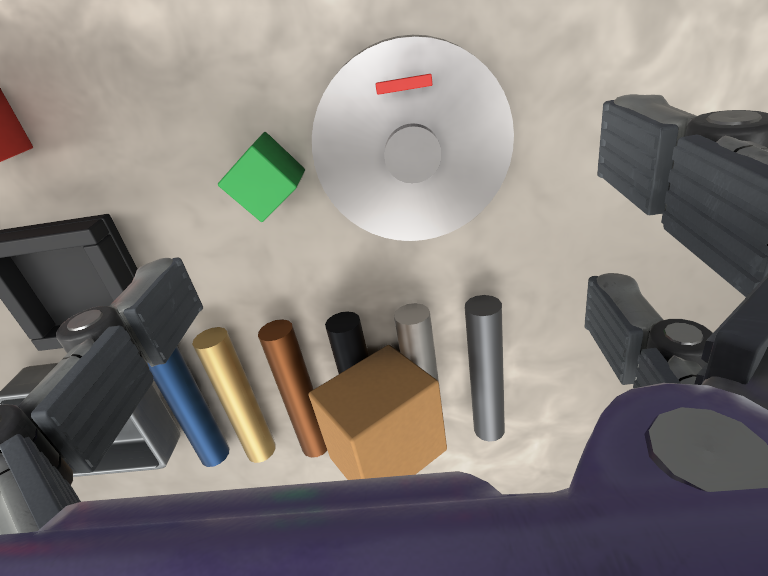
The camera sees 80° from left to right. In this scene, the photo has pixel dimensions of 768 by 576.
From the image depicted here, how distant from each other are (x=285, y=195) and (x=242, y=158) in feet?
0.135

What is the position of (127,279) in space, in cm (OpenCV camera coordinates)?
(-24.2, -0.8, 43.3)

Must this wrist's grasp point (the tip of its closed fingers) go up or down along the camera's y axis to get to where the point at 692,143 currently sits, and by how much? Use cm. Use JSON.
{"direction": "up", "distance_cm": 1.7}

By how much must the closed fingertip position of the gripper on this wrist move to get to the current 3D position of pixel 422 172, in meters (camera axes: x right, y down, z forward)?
(0.031, -0.081, 0.214)

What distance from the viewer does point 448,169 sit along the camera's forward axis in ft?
1.214

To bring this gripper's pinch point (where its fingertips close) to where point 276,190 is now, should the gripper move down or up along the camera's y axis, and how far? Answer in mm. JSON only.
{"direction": "up", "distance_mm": 66}

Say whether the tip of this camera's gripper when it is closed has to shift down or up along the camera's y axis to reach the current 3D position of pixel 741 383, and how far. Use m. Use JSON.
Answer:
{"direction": "down", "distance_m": 0.019}

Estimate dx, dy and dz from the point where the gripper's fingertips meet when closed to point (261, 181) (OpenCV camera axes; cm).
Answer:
(-9.5, -7.2, 20.8)

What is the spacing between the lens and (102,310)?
0.406 ft

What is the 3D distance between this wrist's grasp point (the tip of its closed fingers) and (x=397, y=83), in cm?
22.2

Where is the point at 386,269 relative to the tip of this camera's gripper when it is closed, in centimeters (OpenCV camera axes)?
(0.3, -0.8, 30.1)

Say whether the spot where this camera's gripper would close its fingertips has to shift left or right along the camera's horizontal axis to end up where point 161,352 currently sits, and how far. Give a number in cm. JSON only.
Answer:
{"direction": "left", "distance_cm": 6.4}

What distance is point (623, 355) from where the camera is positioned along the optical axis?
128 millimetres

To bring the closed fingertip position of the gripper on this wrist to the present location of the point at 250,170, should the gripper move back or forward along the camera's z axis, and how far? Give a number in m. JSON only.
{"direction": "forward", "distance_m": 0.204}

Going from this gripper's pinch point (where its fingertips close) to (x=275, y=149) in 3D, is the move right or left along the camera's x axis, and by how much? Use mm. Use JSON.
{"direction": "left", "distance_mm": 87}

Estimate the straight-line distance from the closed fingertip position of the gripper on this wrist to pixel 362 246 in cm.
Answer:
29.0

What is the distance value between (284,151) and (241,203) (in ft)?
0.190

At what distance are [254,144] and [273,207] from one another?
49 millimetres

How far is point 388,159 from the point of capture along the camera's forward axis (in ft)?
1.166

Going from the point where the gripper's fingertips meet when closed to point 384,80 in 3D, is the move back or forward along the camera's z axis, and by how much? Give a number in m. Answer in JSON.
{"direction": "forward", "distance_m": 0.190}
